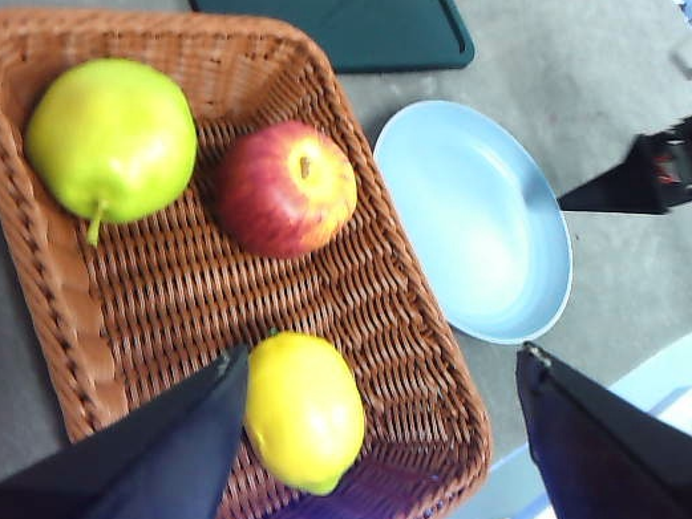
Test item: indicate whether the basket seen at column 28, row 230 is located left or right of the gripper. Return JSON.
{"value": "left"}

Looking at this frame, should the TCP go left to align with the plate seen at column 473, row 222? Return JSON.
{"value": false}

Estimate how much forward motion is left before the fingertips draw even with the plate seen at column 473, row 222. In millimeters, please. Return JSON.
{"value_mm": 349}

